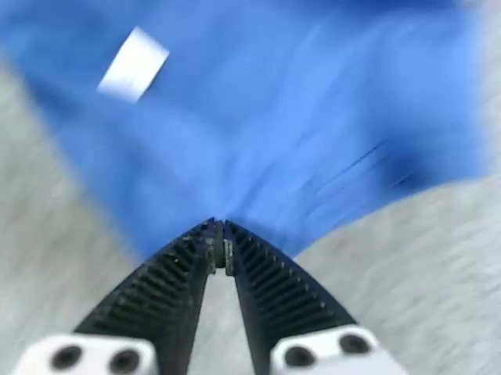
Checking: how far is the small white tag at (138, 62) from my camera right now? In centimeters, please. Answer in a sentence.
The estimated depth of the small white tag at (138, 62) from the camera is 14.8 cm.
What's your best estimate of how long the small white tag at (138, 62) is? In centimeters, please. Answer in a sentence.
The longest measurement of the small white tag at (138, 62) is around 2.8 cm.
